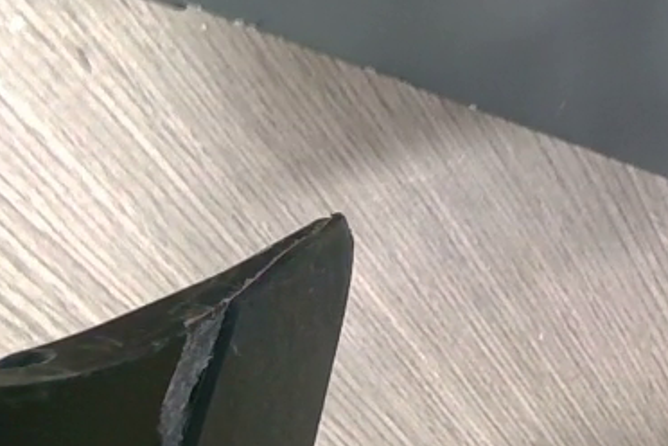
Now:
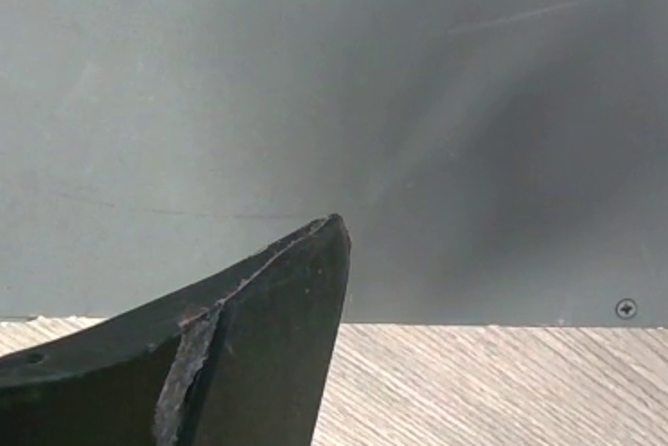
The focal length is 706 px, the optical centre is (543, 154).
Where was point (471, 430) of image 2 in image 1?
[512, 308]
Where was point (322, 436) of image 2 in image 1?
[357, 278]
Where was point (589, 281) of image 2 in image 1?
out of view
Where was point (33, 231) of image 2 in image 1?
out of view
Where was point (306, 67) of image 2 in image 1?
out of view
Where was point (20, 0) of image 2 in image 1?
out of view
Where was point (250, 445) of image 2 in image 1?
on the gripper
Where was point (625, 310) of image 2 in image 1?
out of view
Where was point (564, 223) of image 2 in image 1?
out of view
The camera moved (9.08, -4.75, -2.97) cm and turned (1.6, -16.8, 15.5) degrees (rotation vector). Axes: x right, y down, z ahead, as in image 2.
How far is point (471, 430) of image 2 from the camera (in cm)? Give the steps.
Match in image 1: (512, 308)
Lens distortion: small
Corrected for the turn = (512, 308) rotated by (-1.6, 16.8, -15.5) degrees = (769, 309)
Parallax in x = 769 - 471 = 298 px
Pixels from centre = 769 - 543 = 226 px
Depth = (focal length * move right - pixels from centre * move ahead) / parallax = (706 * 9.08 - 226 * (-2.97)) / 298 = (6410.48 - (-671.22)) / 298 = 7081.7 / 298 = 23.8 cm
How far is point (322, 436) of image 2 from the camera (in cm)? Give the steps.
Match in image 1: (357, 278)
Lens distortion: small
Corrected for the turn = (357, 278) rotated by (-1.6, 16.8, -15.5) degrees = (607, 312)
Parallax in x = 607 - 322 = 285 px
Pixels from centre = 607 - 543 = 64 px
Depth = (focal length * move right - pixels from centre * move ahead) / parallax = (706 * 9.08 - 64 * (-2.97)) / 285 = (6410.48 - (-190.08)) / 285 = 6600.56 / 285 = 23.2 cm
